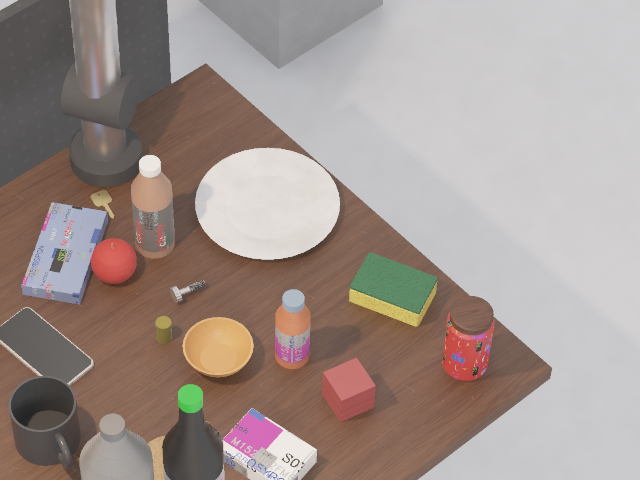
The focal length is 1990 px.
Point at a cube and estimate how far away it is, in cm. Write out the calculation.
Location: (348, 389)
Edge pixels: (338, 365), (359, 413)
Size in the image = sqrt((359 - 338)^2 + (413 - 365)^2) = 52 px
Real size: about 7.4 cm
Depth = focal length * real size / size in the image = 1990 * 7.4 / 52 = 283.2 cm
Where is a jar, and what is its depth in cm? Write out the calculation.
Location: (468, 338)
Edge pixels: (445, 334), (491, 341)
Size in the image = sqrt((491 - 445)^2 + (341 - 334)^2) = 47 px
Real size: about 6.4 cm
Depth = focal length * real size / size in the image = 1990 * 6.4 / 47 = 271.0 cm
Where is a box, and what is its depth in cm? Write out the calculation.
Location: (64, 253)
Edge pixels: (37, 243), (90, 261)
Size in the image = sqrt((90 - 37)^2 + (261 - 243)^2) = 56 px
Real size: about 8.3 cm
Depth = focal length * real size / size in the image = 1990 * 8.3 / 56 = 294.9 cm
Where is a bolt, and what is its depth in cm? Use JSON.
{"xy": [184, 291], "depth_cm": 282.5}
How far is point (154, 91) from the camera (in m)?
3.272
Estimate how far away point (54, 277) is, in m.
2.825
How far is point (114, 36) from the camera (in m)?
2.767
